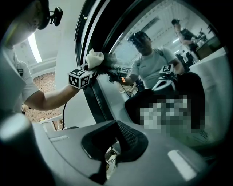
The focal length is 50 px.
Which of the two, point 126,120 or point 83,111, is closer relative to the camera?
point 83,111

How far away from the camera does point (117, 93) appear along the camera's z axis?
0.746 m

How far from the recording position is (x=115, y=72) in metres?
0.429

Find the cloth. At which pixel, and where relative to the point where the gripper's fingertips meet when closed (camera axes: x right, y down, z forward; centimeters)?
(93, 57), offset (-10.6, -23.0, 12.6)

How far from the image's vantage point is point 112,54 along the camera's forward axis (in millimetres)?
340

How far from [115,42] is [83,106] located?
2.006ft

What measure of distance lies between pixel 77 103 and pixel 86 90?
0.173 metres

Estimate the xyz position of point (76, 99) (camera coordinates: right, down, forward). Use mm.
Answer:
(-414, 68, 488)

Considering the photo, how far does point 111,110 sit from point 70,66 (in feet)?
2.493

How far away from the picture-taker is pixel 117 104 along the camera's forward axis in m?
0.693

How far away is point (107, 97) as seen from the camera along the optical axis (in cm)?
65.9

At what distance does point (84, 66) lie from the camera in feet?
0.917

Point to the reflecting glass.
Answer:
(157,43)

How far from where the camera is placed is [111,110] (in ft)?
2.068

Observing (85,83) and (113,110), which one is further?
(113,110)

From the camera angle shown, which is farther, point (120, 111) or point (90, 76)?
point (120, 111)

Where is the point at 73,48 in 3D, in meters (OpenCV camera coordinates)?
(-0.697, -0.711, 0.599)

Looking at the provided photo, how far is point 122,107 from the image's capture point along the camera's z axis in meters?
0.716

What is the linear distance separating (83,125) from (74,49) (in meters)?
1.101
